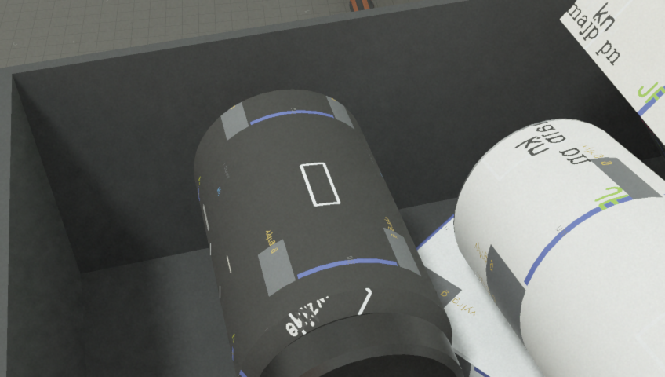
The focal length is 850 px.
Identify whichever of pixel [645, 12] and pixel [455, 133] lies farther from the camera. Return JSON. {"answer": "pixel [455, 133]"}
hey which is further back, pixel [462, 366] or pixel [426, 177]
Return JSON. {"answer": "pixel [426, 177]"}
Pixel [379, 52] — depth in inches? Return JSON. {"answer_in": 14.3}
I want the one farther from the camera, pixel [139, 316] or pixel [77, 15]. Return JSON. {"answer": "pixel [77, 15]"}
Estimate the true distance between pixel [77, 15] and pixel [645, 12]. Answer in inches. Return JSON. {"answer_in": 15.6}
